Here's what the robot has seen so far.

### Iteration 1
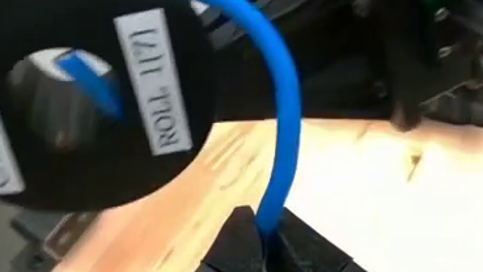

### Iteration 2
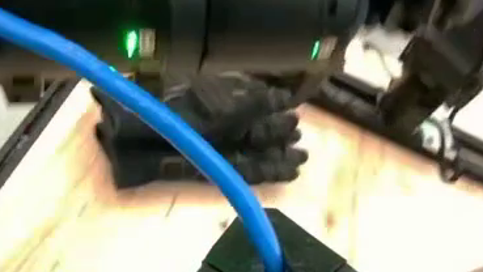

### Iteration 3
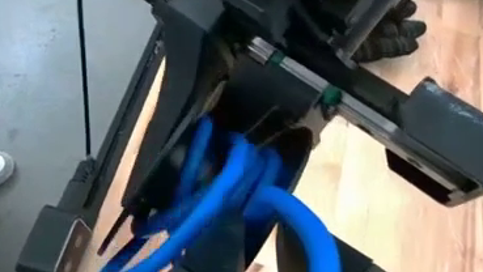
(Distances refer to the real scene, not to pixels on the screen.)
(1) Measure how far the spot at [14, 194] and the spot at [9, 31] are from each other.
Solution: 0.552 m
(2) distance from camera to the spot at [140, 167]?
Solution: 0.159 m
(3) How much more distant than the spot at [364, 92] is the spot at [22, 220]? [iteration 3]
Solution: 0.883 m
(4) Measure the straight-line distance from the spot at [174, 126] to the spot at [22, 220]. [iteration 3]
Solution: 1.044 m
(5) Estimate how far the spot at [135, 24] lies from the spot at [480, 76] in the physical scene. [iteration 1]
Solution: 0.088 m
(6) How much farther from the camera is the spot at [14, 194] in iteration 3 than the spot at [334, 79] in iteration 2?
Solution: 0.498 m
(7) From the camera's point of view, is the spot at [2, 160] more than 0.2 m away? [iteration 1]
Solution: no
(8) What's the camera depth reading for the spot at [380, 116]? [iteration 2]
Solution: 0.549 m
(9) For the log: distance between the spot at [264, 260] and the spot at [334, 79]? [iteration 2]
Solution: 0.507 m
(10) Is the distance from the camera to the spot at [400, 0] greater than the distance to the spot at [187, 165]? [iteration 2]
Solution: no
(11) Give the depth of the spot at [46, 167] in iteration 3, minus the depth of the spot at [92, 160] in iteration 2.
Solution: 0.734 m
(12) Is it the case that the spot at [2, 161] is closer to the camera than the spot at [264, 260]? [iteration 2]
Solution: no
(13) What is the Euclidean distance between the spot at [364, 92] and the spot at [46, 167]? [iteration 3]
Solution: 1.118 m
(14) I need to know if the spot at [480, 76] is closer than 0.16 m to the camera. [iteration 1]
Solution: yes
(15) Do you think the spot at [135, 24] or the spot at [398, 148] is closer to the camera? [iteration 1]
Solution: the spot at [135, 24]
